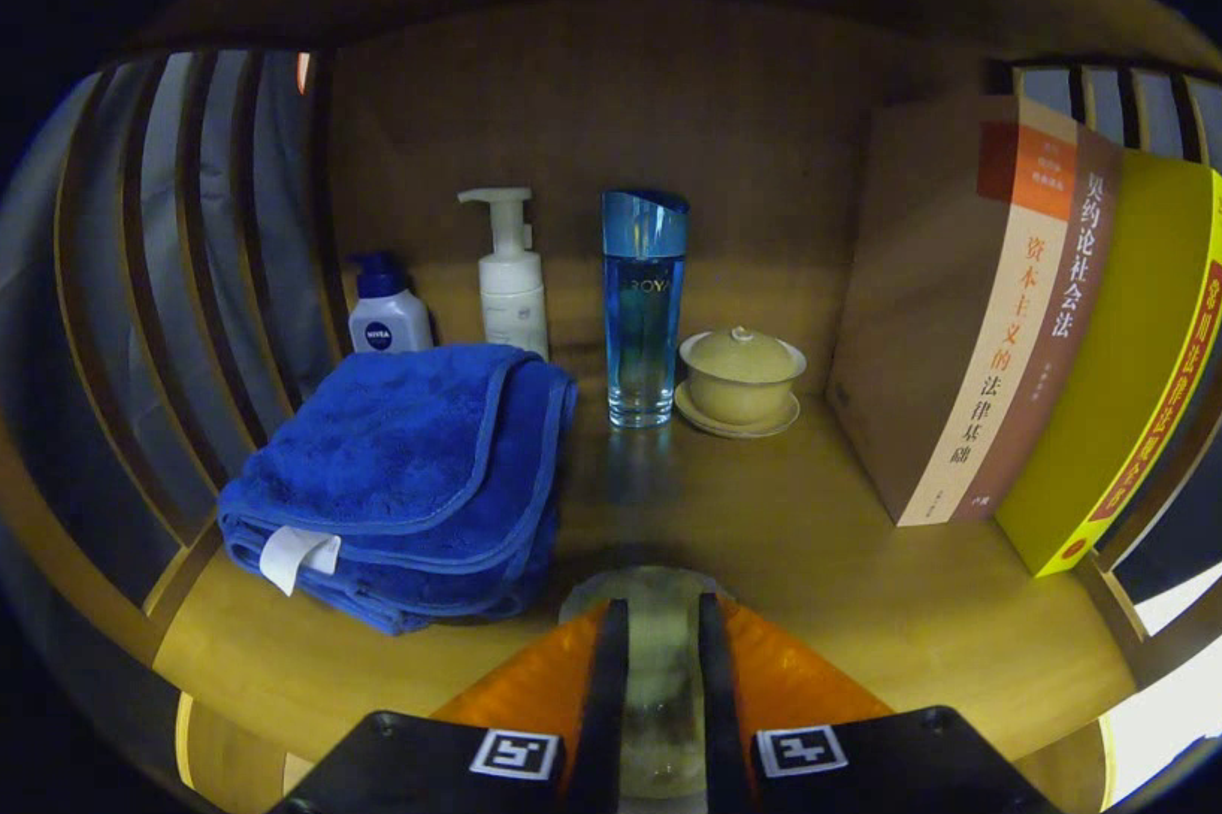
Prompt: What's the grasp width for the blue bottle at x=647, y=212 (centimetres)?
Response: 4.7cm

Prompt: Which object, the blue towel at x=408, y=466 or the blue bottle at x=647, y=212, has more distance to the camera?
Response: the blue bottle

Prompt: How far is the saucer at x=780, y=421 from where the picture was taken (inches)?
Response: 13.4in

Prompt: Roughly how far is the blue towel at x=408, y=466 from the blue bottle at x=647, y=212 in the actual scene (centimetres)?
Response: 20.6cm

